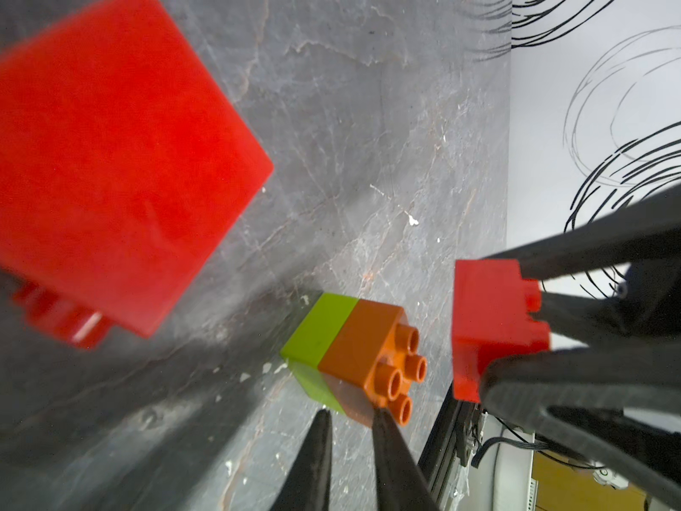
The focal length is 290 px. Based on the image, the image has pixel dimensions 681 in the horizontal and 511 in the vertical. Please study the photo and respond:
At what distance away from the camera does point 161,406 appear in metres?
0.077

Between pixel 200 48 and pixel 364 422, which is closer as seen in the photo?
pixel 200 48

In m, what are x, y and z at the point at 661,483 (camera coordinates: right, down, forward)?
(0.081, 0.054, 0.069)

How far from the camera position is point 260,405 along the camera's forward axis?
0.103 metres

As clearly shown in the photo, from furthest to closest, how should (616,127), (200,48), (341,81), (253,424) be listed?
(616,127) → (341,81) → (253,424) → (200,48)

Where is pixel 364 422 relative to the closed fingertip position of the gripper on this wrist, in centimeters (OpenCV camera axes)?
(0.5, 0.6, 0.8)

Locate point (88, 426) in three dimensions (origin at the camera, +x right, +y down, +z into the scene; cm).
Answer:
(-5.6, 3.6, 6.5)

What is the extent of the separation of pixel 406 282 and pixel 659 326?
0.121m

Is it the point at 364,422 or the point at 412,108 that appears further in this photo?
the point at 412,108

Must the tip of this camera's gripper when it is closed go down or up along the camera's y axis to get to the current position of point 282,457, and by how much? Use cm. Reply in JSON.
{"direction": "down", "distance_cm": 2.4}

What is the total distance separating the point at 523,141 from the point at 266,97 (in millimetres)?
572

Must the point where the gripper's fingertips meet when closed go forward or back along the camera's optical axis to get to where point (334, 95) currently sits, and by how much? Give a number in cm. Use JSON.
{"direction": "forward", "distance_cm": 2.8}

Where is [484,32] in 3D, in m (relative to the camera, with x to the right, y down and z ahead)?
(0.159, -0.231, 0.312)

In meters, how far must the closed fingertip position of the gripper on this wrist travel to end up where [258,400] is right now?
0.033

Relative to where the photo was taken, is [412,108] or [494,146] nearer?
[412,108]

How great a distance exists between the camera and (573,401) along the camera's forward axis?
0.066m

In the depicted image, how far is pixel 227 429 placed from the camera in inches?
3.67

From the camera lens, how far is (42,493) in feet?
0.197

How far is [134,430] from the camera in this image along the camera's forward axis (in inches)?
2.85

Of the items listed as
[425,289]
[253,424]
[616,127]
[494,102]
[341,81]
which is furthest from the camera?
[616,127]

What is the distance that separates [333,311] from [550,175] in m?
0.571

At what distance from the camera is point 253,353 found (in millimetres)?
99

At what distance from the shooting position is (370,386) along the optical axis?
0.292 feet

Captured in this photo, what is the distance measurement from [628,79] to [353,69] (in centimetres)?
54.1

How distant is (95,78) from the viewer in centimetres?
3.8

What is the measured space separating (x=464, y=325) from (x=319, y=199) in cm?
7.2

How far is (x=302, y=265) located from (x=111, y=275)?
0.249 feet
